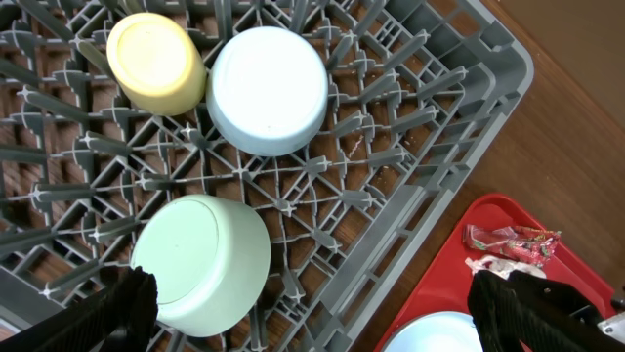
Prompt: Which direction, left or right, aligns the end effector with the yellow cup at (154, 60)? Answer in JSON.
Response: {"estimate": "left"}

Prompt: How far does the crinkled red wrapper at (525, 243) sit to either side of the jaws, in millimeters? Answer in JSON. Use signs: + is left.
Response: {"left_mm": -276}

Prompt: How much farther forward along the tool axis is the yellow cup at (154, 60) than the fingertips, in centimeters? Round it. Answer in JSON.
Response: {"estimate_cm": 16}

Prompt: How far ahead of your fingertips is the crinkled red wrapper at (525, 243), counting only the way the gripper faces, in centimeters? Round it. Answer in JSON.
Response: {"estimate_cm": 26}

